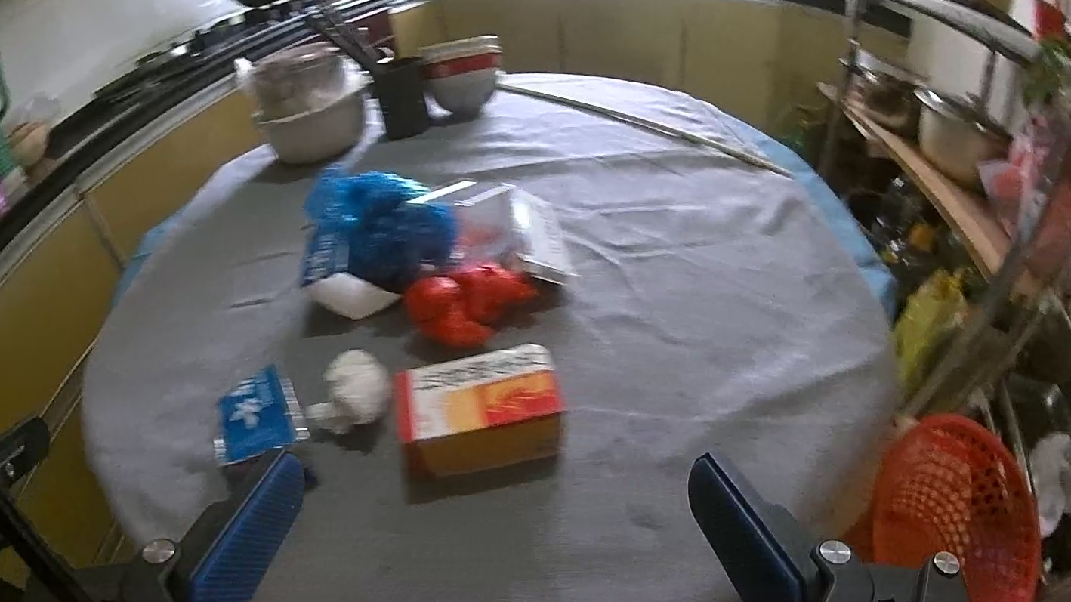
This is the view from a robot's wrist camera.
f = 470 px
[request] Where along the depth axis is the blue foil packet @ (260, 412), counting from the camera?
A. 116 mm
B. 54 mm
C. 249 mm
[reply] C
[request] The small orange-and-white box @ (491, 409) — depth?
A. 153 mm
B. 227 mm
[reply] B
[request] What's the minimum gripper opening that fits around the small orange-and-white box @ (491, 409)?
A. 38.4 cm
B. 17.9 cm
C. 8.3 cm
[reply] C
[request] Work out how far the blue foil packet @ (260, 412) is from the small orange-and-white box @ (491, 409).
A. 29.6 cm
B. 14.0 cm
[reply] B
